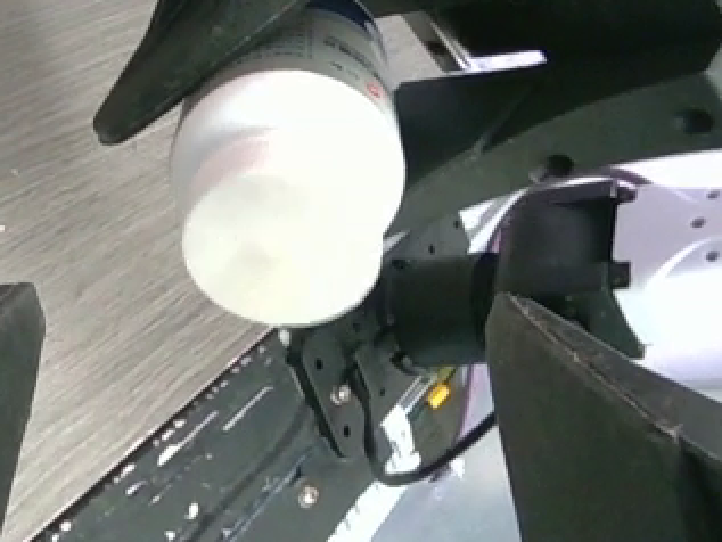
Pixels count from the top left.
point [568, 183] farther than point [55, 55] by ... 10.8 centimetres.
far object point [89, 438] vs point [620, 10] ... Point [89, 438].
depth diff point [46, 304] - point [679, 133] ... 14.7 centimetres.
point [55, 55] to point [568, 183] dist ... 25.9 centimetres.
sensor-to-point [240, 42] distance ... 18.3 centimetres.
